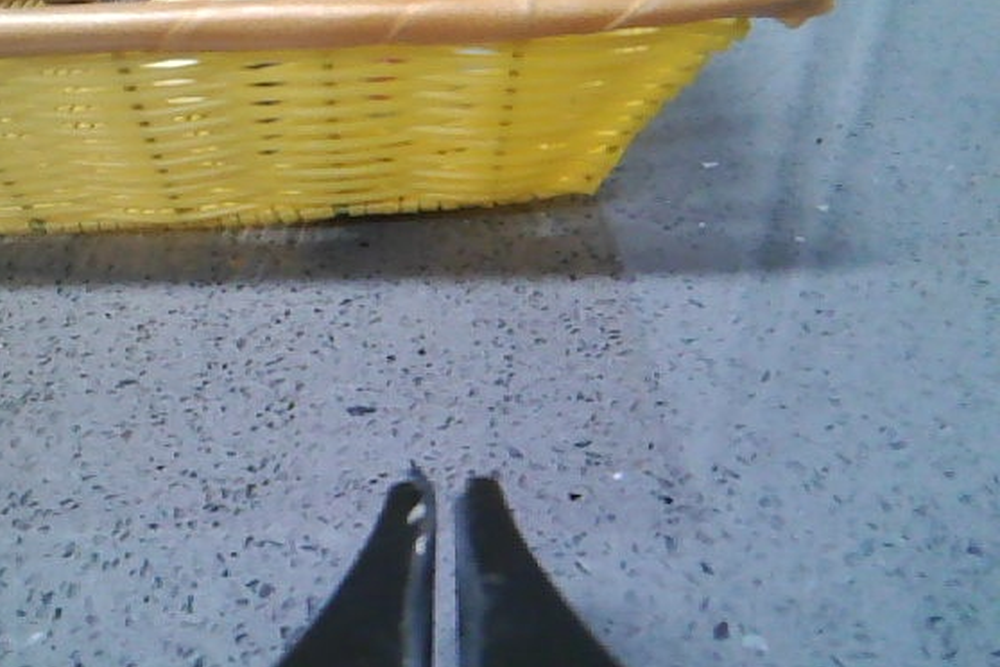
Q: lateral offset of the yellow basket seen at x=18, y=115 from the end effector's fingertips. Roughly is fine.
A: 0.09 m left
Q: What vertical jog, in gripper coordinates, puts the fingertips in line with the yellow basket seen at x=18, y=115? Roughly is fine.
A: 0.04 m up
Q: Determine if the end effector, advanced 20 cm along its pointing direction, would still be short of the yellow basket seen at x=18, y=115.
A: no
